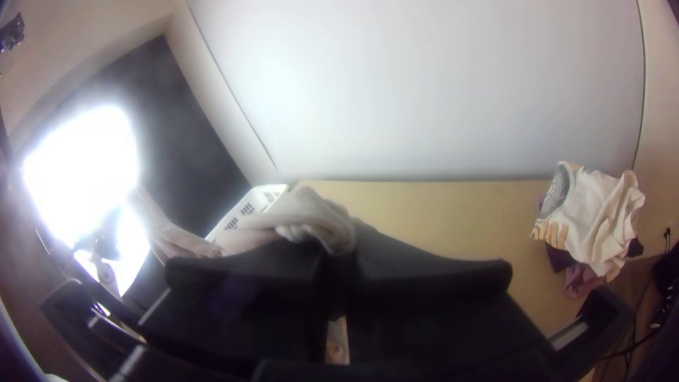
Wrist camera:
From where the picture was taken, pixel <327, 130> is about 105.9cm away.
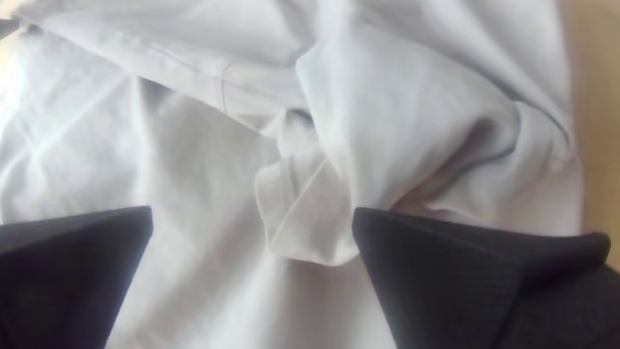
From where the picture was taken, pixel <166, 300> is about 17.5cm away.
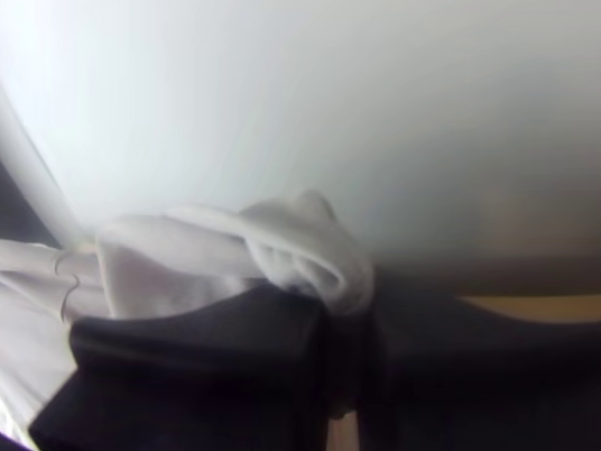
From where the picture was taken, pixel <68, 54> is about 53.6cm away.
